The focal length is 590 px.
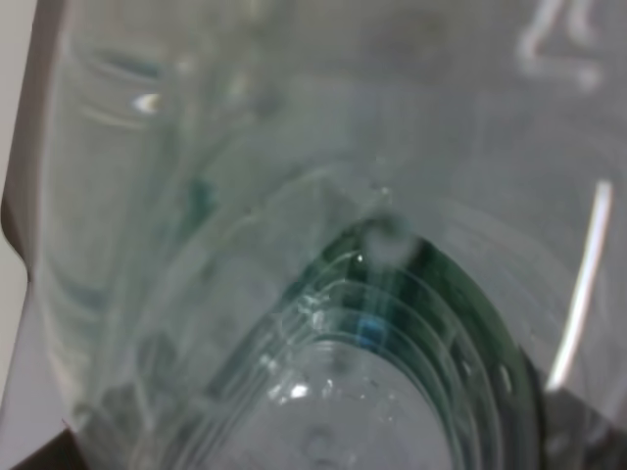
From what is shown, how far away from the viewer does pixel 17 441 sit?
33.1cm

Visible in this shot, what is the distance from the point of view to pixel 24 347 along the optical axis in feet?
0.898

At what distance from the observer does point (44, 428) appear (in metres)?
0.352

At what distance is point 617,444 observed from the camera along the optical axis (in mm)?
85

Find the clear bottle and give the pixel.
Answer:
(313, 245)
